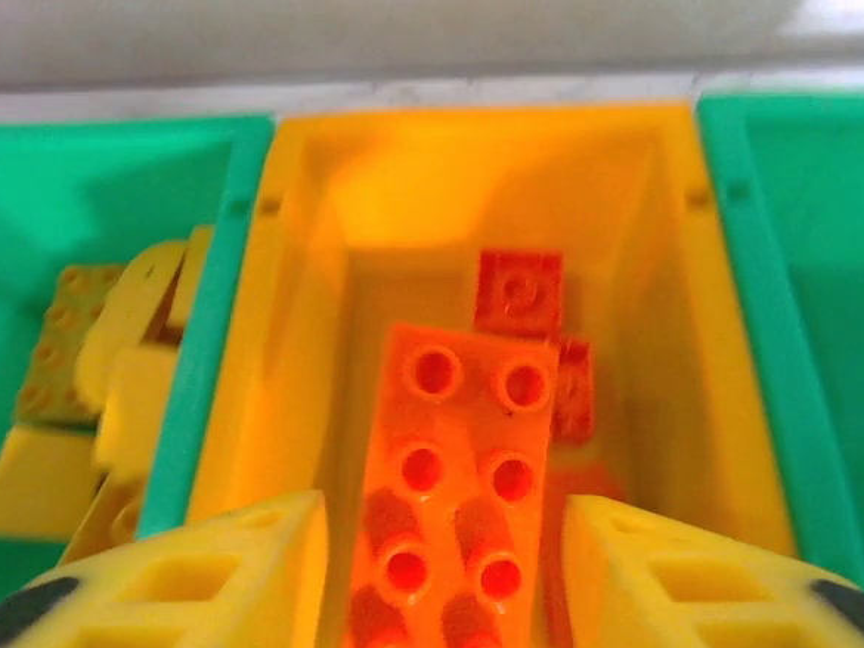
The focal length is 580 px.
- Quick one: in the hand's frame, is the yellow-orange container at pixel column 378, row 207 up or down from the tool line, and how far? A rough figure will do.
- Up: 2 cm
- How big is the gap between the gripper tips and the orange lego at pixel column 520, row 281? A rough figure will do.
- Roughly 12 cm
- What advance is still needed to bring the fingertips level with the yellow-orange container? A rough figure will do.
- Roughly 12 cm
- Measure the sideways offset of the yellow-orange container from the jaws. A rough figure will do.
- Left: 2 cm
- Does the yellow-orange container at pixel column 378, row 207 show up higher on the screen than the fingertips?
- Yes
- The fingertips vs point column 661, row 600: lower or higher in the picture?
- Higher
